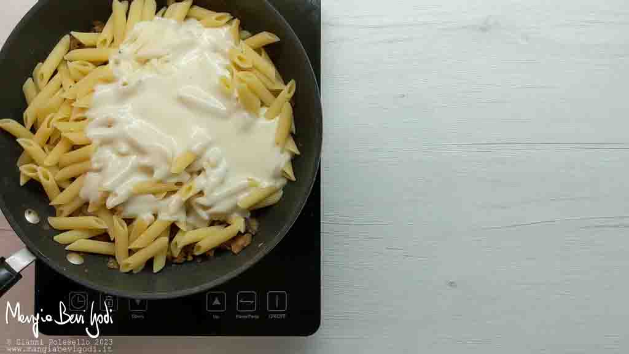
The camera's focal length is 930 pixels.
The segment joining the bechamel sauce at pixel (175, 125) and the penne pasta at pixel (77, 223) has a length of 12.4 cm.
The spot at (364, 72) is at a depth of 95.0 cm.
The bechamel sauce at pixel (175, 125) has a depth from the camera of 81.3 cm.
